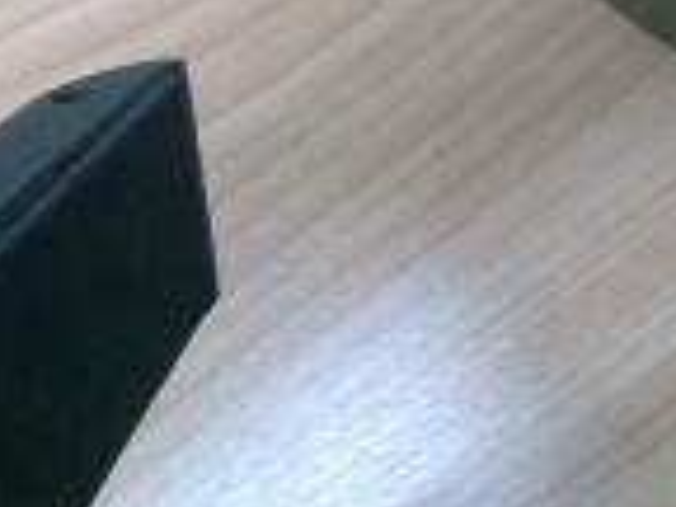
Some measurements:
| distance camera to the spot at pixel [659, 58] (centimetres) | 17.5 |
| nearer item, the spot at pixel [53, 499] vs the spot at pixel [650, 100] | spot at pixel [53, 499] |
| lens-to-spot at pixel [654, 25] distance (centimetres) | 17.4 |
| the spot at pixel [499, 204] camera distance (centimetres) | 16.7 |
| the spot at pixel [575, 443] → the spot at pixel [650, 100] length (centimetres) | 6.2 |
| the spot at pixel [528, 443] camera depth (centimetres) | 14.8 |
